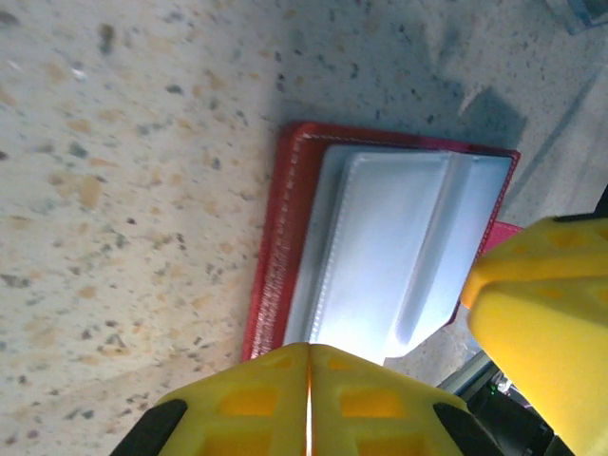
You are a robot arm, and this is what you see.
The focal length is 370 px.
Can you tell me the distance from the gripper's fingers to the red cover at pixel x=305, y=142 (centimetres)? A rough figure will do. Tell me briefly.
Around 5 cm to the red cover at pixel x=305, y=142.

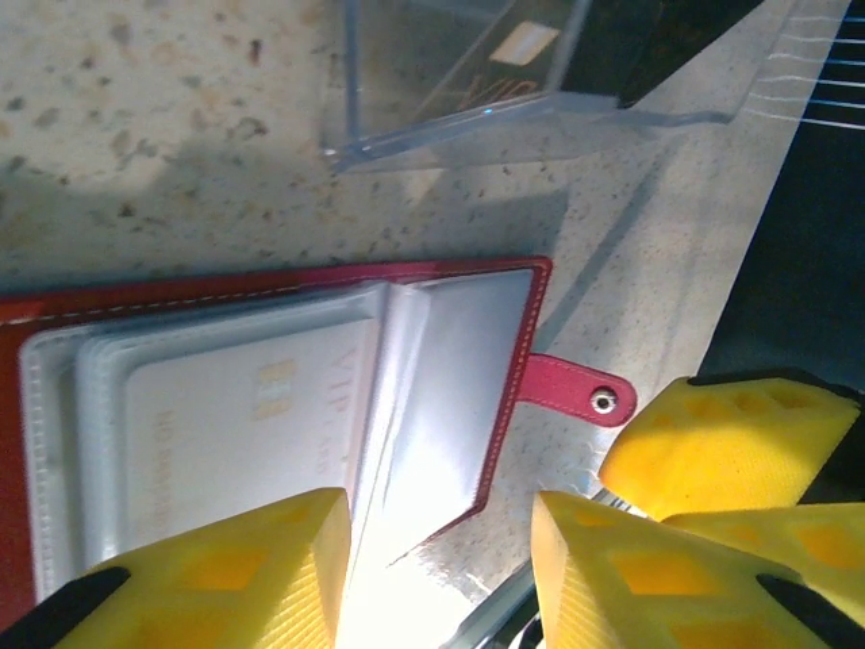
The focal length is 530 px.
Can you tell me the distance from the gripper's fingers to the wallet at pixel x=245, y=392 (centimetres)? A rough figure will do. Tell me briefly.
Around 4 cm to the wallet at pixel x=245, y=392.

